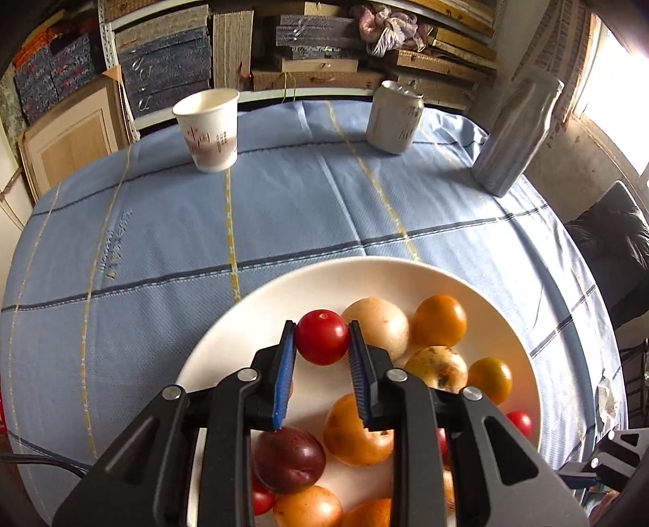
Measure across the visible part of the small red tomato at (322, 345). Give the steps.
Real size ~ 2.7 cm
Endpoints: (322, 309), (322, 365)
Size in pixels = 365 - 309 = 56 px
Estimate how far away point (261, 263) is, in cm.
19.7
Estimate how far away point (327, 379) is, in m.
0.148
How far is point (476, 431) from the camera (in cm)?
4.7
